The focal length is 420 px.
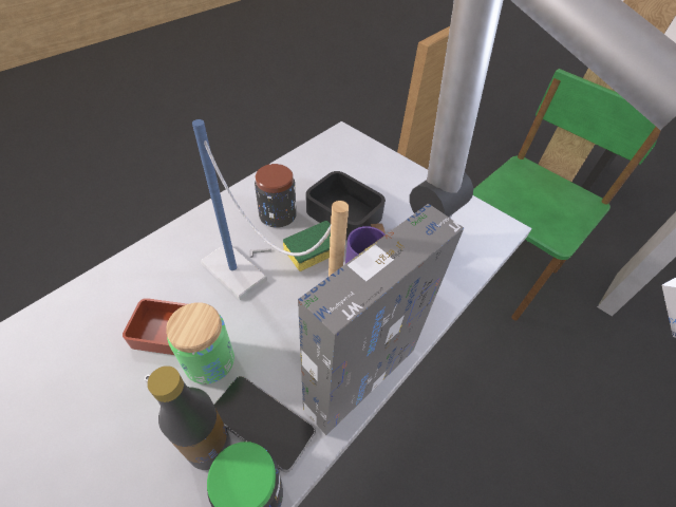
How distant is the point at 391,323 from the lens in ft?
1.583

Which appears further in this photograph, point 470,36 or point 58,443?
point 58,443

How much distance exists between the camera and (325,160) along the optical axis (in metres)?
0.994

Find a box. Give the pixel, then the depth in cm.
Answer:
(371,314), 40.7 cm

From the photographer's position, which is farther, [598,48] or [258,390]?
[258,390]

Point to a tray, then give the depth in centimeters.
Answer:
[150,325], 69.3 centimeters

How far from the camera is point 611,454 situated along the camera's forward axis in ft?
4.945

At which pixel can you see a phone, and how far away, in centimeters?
[264, 421], 59.9 centimeters

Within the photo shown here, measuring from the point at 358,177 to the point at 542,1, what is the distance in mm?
562

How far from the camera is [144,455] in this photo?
0.572m

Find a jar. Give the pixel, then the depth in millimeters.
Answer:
[201,342], 553 millimeters

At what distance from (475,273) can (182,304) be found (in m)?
0.533

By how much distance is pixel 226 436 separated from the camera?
1.824 ft

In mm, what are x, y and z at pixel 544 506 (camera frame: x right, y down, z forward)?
(688, 842, 1393)

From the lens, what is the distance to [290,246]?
779mm

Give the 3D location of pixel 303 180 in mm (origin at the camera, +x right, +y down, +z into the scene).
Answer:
(-78, -166, 945)

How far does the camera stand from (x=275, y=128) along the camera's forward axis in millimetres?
2669

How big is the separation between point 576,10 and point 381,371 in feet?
1.589

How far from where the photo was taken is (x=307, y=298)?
390 mm

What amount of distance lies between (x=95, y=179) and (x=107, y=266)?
71.83 inches

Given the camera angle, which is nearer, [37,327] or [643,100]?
[643,100]
